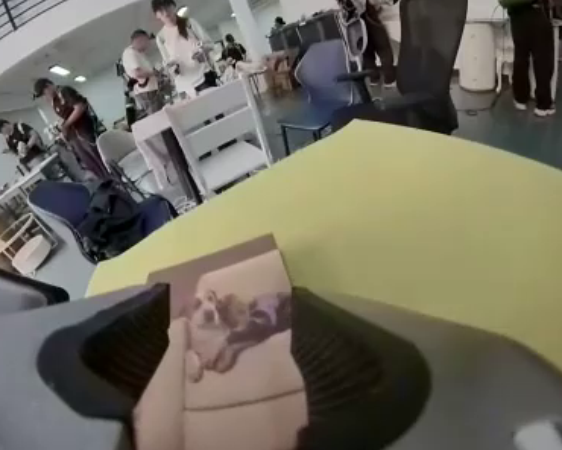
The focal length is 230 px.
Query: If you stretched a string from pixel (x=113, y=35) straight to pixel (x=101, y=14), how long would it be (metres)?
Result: 0.958 m or so.
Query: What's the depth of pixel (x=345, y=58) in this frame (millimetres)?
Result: It's about 1141 mm away.
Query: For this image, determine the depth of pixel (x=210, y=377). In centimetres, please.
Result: About 16.5 cm.
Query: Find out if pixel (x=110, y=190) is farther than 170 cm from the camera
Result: nope
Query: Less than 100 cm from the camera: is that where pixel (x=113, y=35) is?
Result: nope
